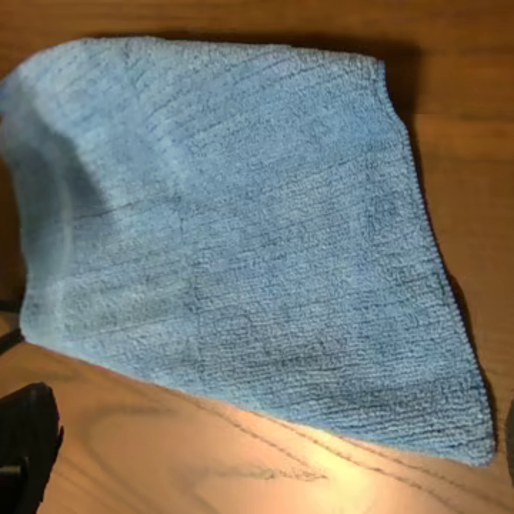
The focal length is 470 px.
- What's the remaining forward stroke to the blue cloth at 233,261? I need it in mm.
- approx. 174 millimetres
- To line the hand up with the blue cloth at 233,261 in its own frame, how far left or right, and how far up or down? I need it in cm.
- 2.8 centimetres to the left / 4.6 centimetres down
